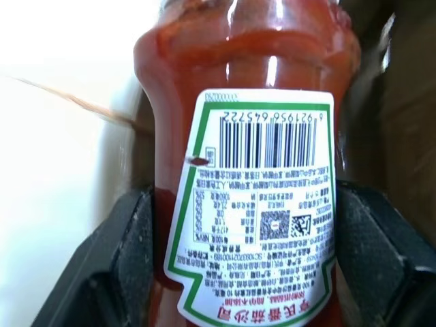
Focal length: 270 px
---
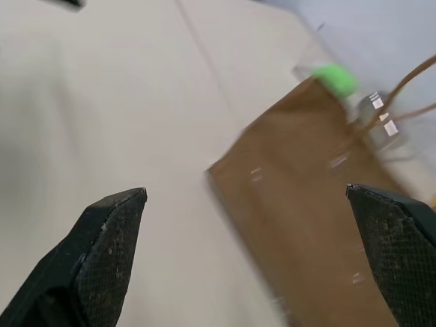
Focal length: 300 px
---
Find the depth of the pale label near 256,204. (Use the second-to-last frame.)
~6.7 cm
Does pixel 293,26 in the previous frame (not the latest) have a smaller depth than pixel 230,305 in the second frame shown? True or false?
True
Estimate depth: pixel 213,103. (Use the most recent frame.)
~38.5 cm
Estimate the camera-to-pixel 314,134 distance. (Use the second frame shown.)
~23.6 cm
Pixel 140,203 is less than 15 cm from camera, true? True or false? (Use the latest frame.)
True
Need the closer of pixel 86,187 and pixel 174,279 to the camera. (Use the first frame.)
Pixel 174,279
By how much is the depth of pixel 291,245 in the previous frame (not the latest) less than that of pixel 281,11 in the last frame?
74.0 cm
